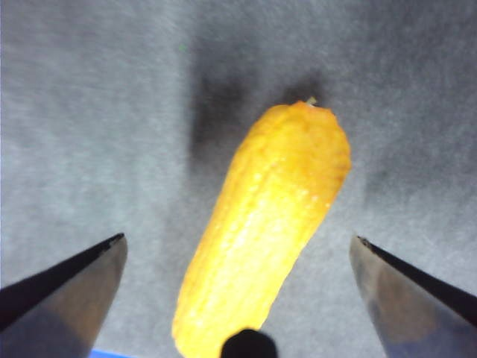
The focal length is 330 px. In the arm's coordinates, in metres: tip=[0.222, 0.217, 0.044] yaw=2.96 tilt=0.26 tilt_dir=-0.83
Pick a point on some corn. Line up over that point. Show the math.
Corn: at (264, 228)
Spot straight below the gripper: (244, 242)
Gap right in the picture ≈ 0.009 m
Gap up in the picture ≈ 0.009 m
Picture right, in the arm's axes = (cos(yaw), sin(yaw)) = (cos(2.96), sin(2.96)) = (-0.984, 0.181)
Picture up, in the arm's axes = (-sin(yaw), cos(yaw)) = (-0.181, -0.984)
Move = gap right × picture right + gap up × picture up = 0.009 × (-0.984, 0.181) + 0.009 × (-0.181, -0.984) = (-0.010, -0.007) m
New position = tip + move = (0.222, 0.217) + (-0.010, -0.007) = (0.212, 0.210) m
Length of the move = √((-0.010)² + (-0.007)²) = 0.012 m
Already lined up (within 0.02 m)? 0.012 < 0.02, so yes
